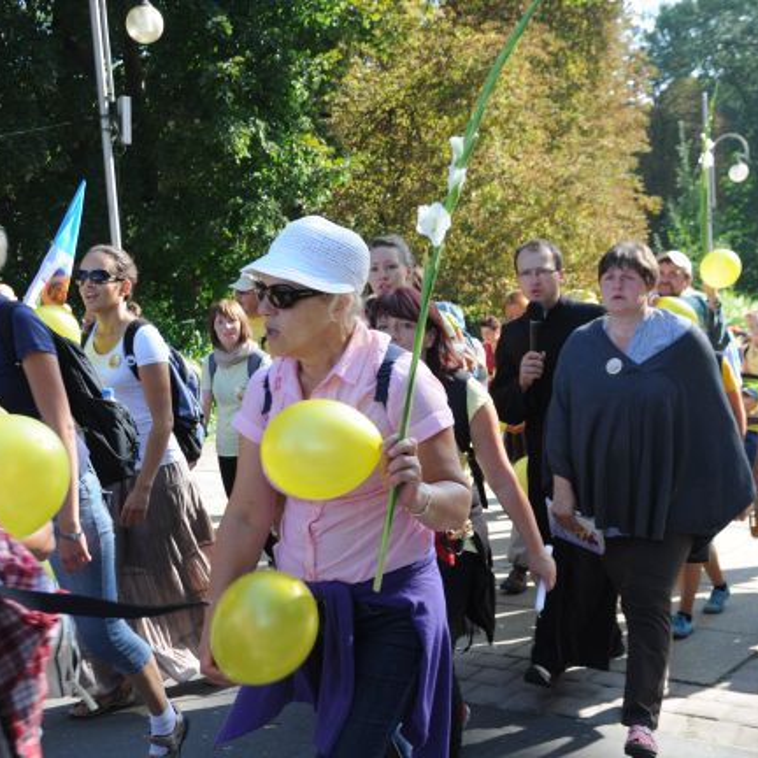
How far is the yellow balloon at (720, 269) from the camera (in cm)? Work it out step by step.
Edge pixels: (698, 269), (742, 269)
Actual span ≈ 30.9 cm
Span in the image = 742 - 698 = 44 px
Focal length ≈ 1100 px
Distance = focal length · actual span / span in the image = 1100 · 30.9 / 44 = 772.5 cm
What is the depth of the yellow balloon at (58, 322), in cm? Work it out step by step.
Edge pixels: (42, 304), (79, 344)
Actual span ≈ 21.3 cm
Span in the image = √((79 - 42)² + (344 - 304)²) = 54 px
Distance = focal length · actual span / span in the image = 1100 · 21.3 / 54 = 433.9 cm
